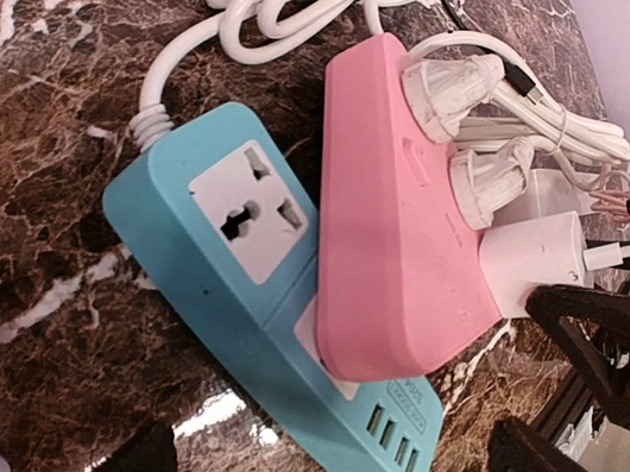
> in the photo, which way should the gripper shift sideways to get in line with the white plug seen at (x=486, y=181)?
Right.
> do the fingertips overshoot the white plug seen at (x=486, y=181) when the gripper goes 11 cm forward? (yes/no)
Yes.
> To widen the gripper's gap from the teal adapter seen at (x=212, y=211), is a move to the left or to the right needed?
Right.
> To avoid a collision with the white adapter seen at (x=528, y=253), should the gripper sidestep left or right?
Left.
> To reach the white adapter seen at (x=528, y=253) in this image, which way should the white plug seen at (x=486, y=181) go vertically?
Down.
